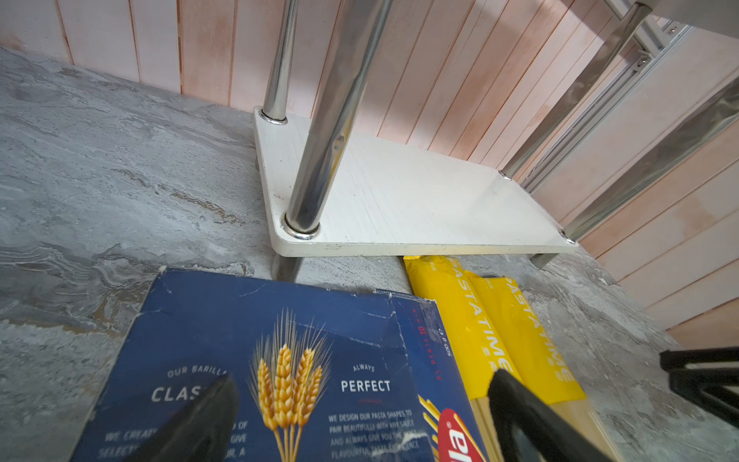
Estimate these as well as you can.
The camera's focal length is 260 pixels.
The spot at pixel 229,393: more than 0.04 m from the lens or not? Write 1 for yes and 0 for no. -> 1
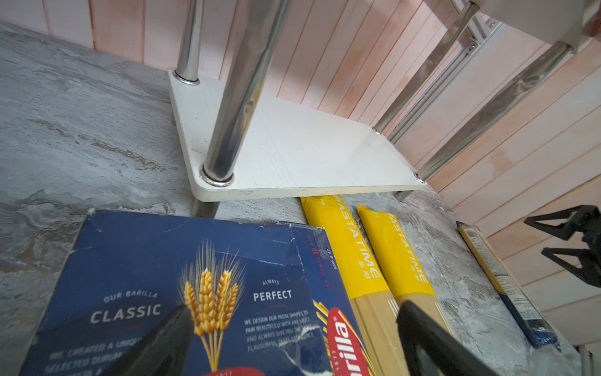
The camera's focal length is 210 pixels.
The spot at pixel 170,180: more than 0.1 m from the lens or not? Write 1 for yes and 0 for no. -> 1
